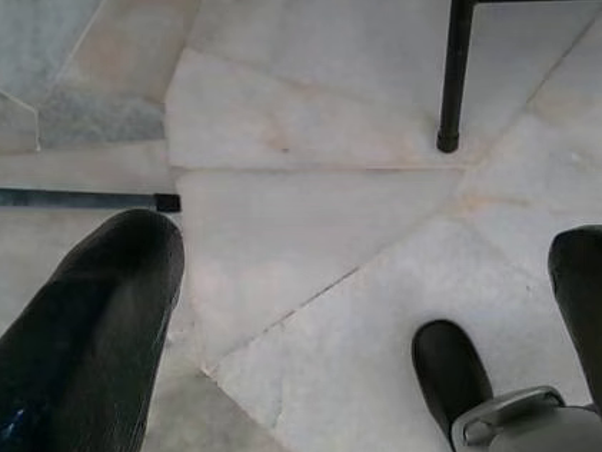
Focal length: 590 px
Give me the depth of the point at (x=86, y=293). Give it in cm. 7.0 centimetres
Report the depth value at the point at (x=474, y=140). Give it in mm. 641 millimetres
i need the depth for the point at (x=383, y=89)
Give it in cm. 66.5 centimetres
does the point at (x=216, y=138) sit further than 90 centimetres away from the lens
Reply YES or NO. NO
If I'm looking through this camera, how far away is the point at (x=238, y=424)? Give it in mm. 655 millimetres
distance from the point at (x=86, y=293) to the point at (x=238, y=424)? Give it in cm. 62.4 centimetres
